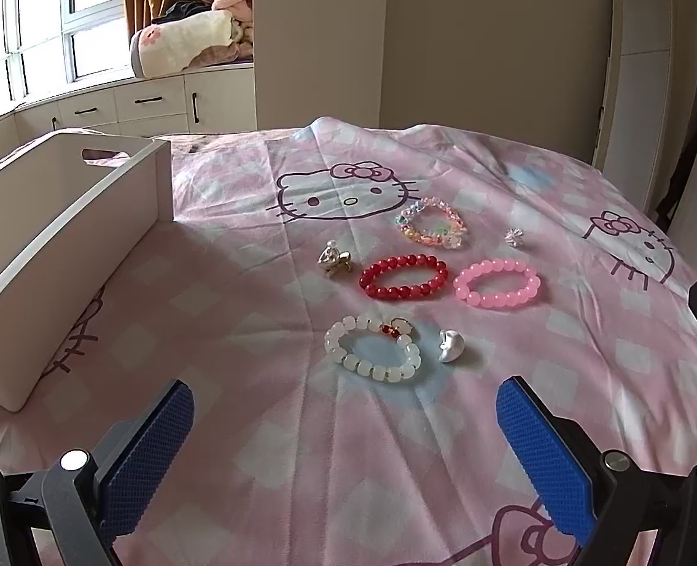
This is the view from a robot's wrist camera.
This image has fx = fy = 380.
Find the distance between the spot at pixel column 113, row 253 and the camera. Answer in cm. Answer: 31.4
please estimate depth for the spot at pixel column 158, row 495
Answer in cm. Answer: 17.0
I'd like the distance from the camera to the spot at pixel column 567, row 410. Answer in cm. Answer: 21.8
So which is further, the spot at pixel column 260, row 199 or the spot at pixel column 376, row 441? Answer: spot at pixel column 260, row 199
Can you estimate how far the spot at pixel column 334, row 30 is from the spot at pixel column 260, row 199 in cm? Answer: 78.2
